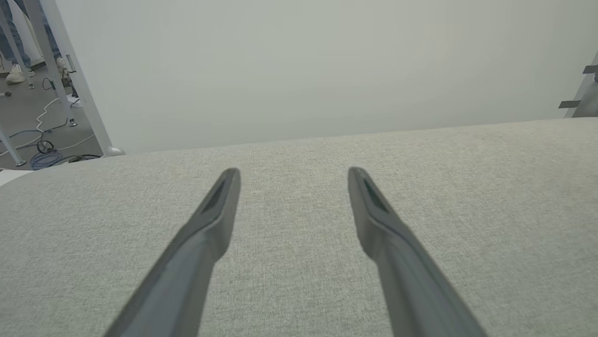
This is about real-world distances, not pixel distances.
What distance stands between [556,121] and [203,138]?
685mm

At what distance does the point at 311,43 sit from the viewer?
1.752 ft

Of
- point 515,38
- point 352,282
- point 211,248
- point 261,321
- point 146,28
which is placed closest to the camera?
point 211,248

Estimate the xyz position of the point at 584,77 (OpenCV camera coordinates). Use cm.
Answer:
(72.6, -23.2, 67.9)

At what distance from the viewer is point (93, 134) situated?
1194 mm

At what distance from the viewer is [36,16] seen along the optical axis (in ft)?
3.190

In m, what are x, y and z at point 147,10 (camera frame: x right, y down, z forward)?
(-0.276, -0.289, 0.458)

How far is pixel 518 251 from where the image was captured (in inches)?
8.67

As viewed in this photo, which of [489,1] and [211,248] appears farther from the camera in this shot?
[489,1]

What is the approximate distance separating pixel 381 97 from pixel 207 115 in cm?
39.8

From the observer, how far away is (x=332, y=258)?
0.704ft

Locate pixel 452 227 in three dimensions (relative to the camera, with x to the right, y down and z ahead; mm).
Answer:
(133, 51, 242)

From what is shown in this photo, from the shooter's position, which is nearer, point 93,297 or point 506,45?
point 93,297

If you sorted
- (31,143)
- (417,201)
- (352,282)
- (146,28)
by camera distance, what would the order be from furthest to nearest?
1. (31,143)
2. (146,28)
3. (417,201)
4. (352,282)

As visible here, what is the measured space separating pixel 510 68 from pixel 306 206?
0.670m

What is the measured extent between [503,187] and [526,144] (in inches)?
5.46

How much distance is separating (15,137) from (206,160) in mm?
1530

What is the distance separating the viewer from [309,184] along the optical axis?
0.955ft

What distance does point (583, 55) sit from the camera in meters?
0.643

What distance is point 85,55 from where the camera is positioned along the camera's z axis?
19.20 inches

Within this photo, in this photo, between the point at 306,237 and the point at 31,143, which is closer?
the point at 306,237

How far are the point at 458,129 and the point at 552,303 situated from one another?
0.999ft

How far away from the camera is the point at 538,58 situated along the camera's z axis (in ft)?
2.063
